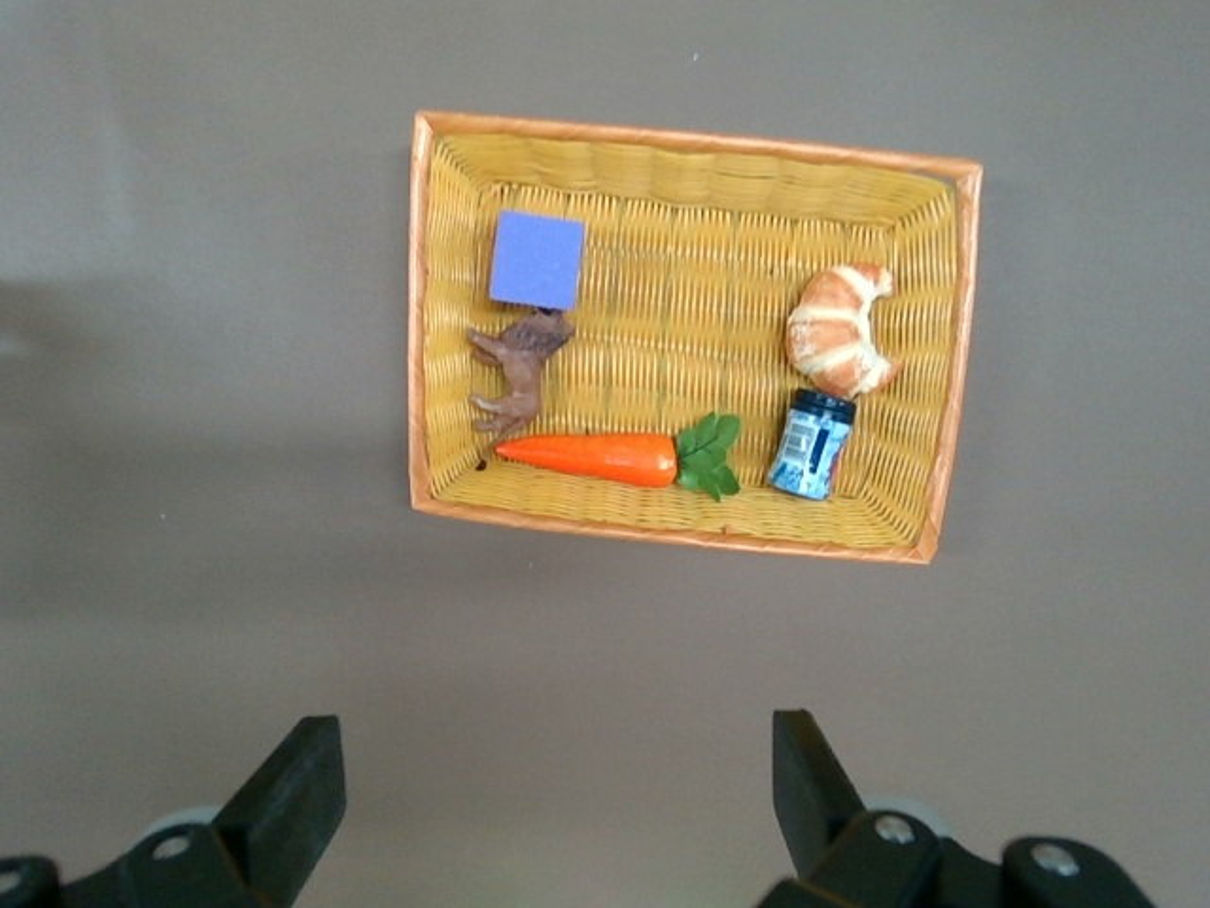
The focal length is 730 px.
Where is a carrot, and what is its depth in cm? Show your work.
Pixel: (636, 458)
Edges: (500, 455), (725, 455)
Span in the image = 725 − 500 = 225 px
Actual span ≈ 17.6 cm
Distance from the camera = focal length × actual span ÷ span in the image = 730 × 17.6 ÷ 225 = 57.1 cm
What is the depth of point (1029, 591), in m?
0.60
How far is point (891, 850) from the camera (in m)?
0.10
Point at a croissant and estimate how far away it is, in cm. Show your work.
Pixel: (829, 345)
Edges: (835, 267), (846, 397)
Span in the image = √((846 − 835)² + (397 − 267)²) = 130 px
Actual span ≈ 9.6 cm
Distance from the camera = focal length × actual span ÷ span in the image = 730 × 9.6 ÷ 130 = 53.9 cm
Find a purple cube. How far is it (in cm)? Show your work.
Pixel: (539, 250)
Edges: (530, 306), (543, 216)
Span in the image = √((543 − 530)² + (306 − 216)²) = 91 px
Actual span ≈ 6.2 cm
Distance from the camera = focal length × actual span ÷ span in the image = 730 × 6.2 ÷ 91 = 49.7 cm
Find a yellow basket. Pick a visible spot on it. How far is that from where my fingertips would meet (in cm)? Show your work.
Where the fingertips would meet: pixel (561, 723), depth ≈ 16.4 cm
Yellow basket: pixel (711, 227), depth ≈ 56.6 cm
Ahead = object depth − fingertip depth = 56.6 − 16.4 = 40.2 cm
Right of the fingertips ≈ 9.0 cm
Down from the fingertips ≈ -23.7 cm
Total distance = √(ahead² + right² + down²) = √(40.2² + 9.0² + (-23.7)²) = 47.5 cm
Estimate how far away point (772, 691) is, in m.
0.62
